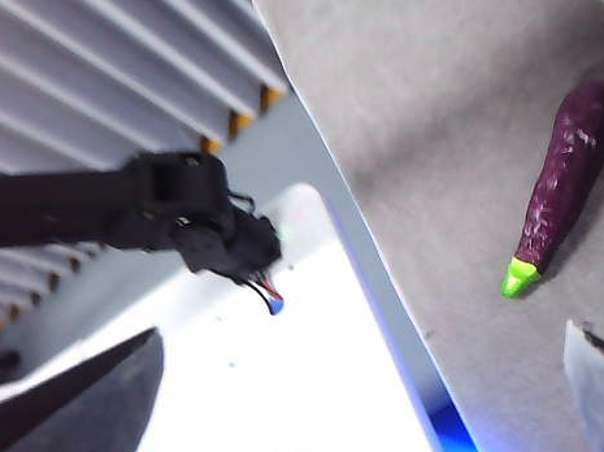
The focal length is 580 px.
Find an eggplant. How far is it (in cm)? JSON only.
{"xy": [586, 117], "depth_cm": 41.3}
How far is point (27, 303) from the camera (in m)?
2.251
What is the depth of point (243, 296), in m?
0.562
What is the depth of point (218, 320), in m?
0.568
